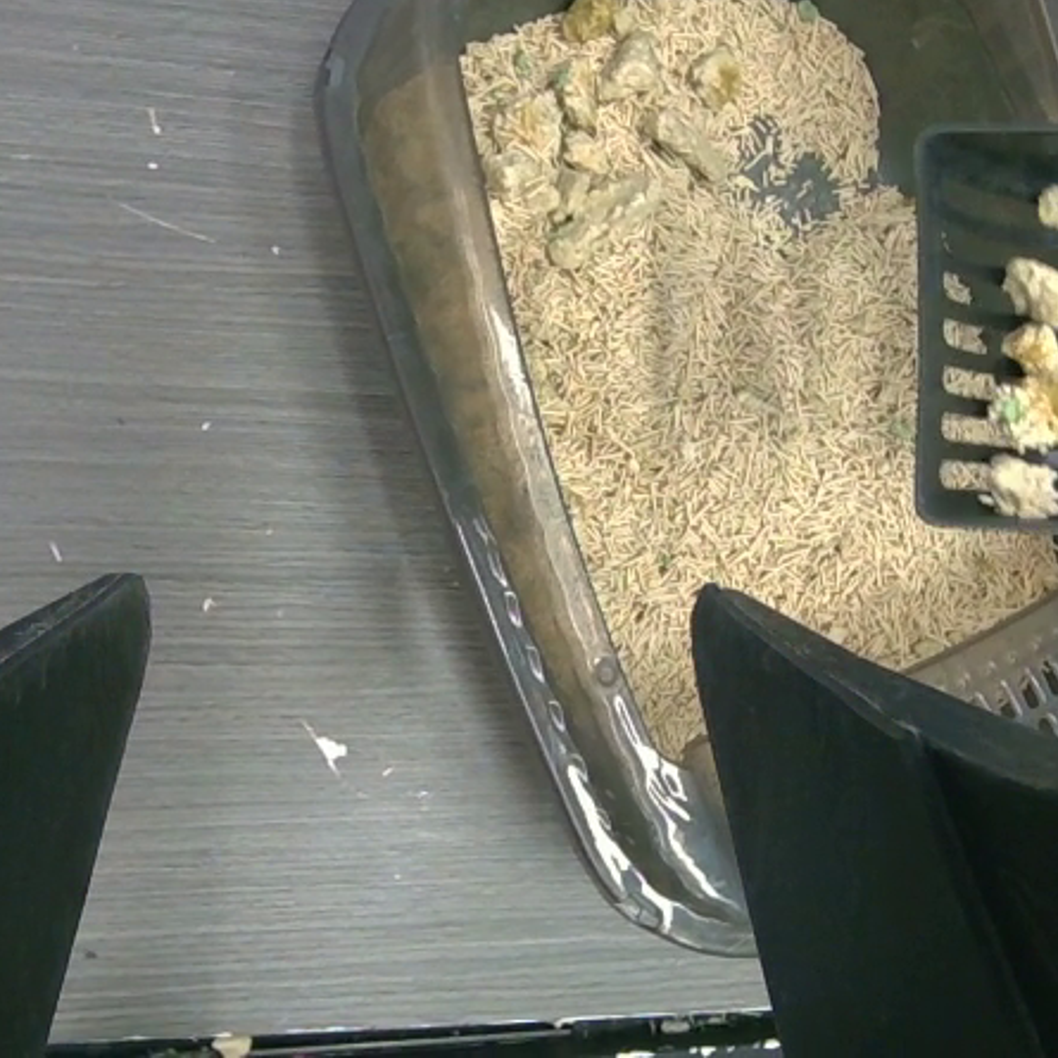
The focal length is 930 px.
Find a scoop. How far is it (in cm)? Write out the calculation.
Pixel: (983, 177)
Edge pixels: (1053, 127), (1053, 533)
Span in the image = 533 - 127 = 406 px
True span: about 9.5 cm
Depth = focal length * true span / span in the image = 930 * 9.5 / 406 = 21.8 cm
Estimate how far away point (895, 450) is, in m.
0.371
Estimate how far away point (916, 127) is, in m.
0.378
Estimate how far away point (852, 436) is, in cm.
36.9
